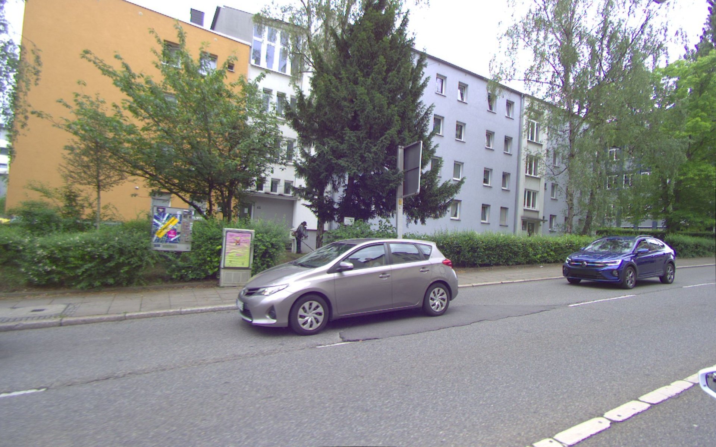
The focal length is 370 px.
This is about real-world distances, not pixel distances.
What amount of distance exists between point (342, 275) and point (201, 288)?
449 centimetres

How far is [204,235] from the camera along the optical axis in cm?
926

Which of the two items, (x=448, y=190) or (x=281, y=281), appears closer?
(x=281, y=281)

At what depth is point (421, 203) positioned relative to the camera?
15.4 m

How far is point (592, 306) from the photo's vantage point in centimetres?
747

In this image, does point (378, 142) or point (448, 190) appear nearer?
point (378, 142)

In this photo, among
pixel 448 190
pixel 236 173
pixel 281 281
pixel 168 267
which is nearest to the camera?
pixel 281 281

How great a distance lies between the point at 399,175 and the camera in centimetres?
1172

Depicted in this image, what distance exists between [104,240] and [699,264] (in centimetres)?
2480

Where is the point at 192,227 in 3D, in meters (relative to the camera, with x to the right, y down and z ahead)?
(-4.19, 0.04, 9.17)

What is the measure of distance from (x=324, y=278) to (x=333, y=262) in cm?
34

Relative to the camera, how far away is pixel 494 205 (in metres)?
28.6

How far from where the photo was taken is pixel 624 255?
34.9 feet

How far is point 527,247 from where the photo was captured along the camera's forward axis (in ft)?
51.0

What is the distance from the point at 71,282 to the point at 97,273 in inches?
19.6

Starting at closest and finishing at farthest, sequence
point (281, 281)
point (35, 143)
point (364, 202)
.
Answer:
point (281, 281) → point (364, 202) → point (35, 143)

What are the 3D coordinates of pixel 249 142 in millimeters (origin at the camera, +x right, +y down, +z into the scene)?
(-3625, -2617, 11989)

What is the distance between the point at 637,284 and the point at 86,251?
14310 mm

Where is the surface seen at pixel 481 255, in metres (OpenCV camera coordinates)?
(4.73, 1.11, 14.41)

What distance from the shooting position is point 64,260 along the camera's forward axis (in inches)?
307

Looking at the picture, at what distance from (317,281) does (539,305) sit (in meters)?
4.87

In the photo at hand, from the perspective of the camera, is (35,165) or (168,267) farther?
(35,165)

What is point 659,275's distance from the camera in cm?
1201
